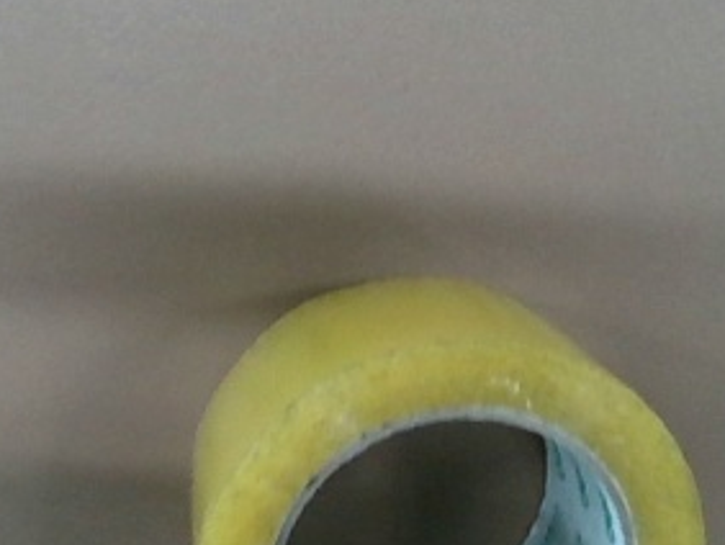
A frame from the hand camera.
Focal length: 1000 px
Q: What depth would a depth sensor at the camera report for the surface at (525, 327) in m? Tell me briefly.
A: 0.213 meters from the camera.
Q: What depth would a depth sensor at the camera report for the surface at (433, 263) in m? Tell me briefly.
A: 0.244 meters from the camera.
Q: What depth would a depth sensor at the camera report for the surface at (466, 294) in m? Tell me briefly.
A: 0.230 meters from the camera.
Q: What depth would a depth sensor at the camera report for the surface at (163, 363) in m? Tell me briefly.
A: 0.236 meters from the camera.
